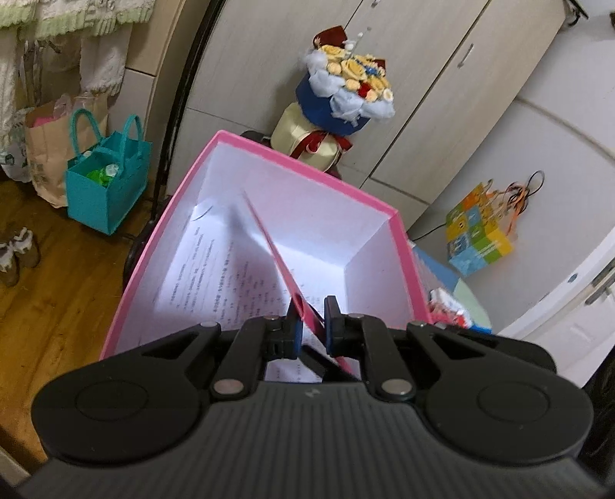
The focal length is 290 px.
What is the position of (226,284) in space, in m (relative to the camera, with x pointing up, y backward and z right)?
(-0.046, -0.267, -0.081)

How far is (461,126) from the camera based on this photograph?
91.5 centimetres

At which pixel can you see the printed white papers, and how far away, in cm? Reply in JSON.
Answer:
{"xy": [215, 269], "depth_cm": 27.3}

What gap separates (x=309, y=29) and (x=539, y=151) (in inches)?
33.47

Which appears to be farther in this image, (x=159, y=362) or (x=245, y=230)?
(x=245, y=230)

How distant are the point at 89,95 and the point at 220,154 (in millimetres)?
841

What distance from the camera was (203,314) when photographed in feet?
0.766

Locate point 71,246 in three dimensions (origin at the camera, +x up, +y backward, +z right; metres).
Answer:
(-0.036, -0.782, -0.876)

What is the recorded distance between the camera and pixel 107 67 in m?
0.657

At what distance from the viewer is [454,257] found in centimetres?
81.1

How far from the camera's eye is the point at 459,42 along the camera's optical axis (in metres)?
0.688

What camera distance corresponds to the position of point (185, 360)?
0.224 ft

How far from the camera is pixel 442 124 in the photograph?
35.87 inches

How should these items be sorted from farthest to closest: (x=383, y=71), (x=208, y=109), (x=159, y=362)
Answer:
(x=208, y=109), (x=383, y=71), (x=159, y=362)

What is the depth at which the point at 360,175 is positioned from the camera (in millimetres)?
1057

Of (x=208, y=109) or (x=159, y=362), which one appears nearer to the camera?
(x=159, y=362)

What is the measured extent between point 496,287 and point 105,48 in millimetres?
1480

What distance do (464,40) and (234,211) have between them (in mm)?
937
